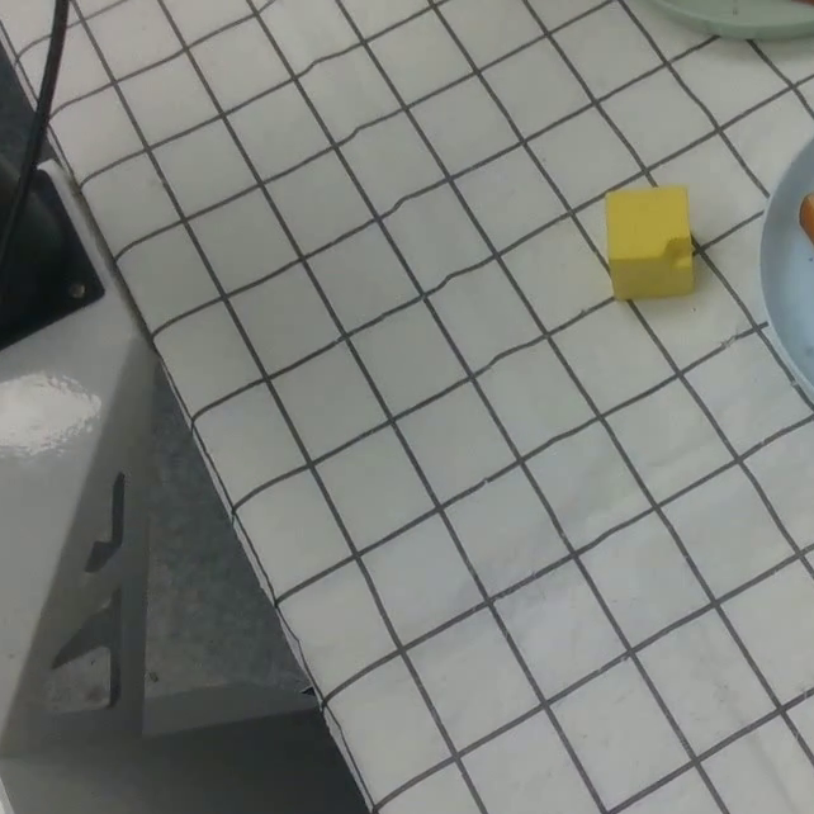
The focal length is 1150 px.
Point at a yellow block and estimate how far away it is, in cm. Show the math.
Location: (646, 213)
Edge pixels: (645, 188), (653, 296)
Size in the image = sqrt((653 - 645)**2 + (296 - 188)**2) = 108 px
True size ~ 4.6 cm
Depth = focal length * true size / size in the image = 1150 * 4.6 / 108 = 49.0 cm
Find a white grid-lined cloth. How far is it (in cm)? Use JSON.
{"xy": [629, 587], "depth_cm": 46.7}
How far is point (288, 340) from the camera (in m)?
0.526
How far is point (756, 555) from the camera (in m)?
0.466
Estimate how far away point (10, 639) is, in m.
0.544
